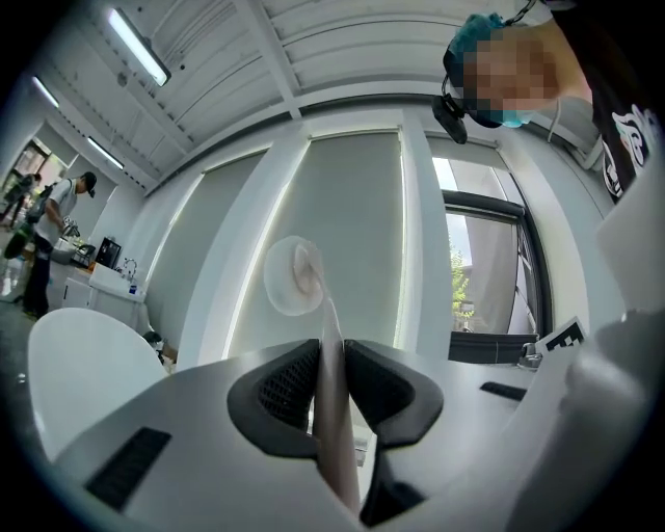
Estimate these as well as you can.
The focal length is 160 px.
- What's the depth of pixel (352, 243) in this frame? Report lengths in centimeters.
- 74.8 centimeters
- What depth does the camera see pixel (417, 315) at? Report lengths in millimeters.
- 397 millimeters
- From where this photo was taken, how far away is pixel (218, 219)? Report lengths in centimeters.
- 122.0 centimeters
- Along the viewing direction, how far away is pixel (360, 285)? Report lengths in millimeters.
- 668 millimeters
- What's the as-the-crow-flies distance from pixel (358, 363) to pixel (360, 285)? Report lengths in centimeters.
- 59.0 centimeters
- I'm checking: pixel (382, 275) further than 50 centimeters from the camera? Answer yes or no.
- yes
